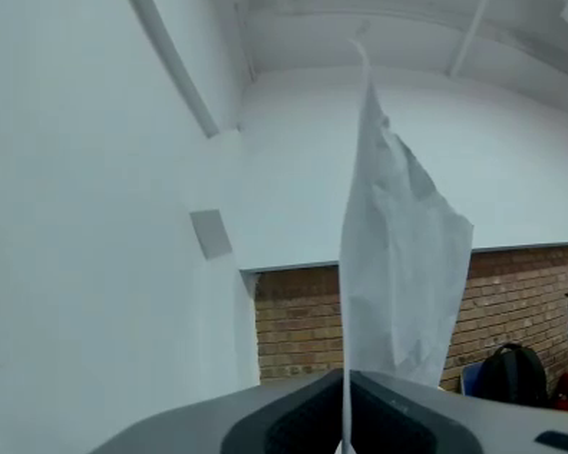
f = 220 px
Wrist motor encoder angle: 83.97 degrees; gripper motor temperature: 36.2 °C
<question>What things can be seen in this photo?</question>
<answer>White sheet, gripper, walls, backpack, table</answer>
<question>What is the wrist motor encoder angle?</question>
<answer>83.97 degrees</answer>
<question>Pick the nearer of the dark backpack seen at (507, 370) and pixel (201, 198). Use a full sentence.</question>
<answer>Weighing the dark backpack seen at (507, 370) against pixel (201, 198) for camera distance, the nearer is the dark backpack seen at (507, 370).</answer>
<question>i need the depth for the brick wall seen at (307, 321)
Round it. Use a full sentence.</question>
<answer>The camera depth at the brick wall seen at (307, 321) is 100 centimeters.</answer>
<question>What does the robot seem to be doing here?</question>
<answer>It seems to be holding up or moving a thin piece of material with its gripper.</answer>
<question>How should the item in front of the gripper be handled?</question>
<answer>Grip it gently and move slowly, because it is thin and could crease or tear.</answer>
<question>Determine whether pixel (320, 208) is positioned at a distance of less than 50 centimeters from the camera. (yes/no)</question>
<answer>No.</answer>
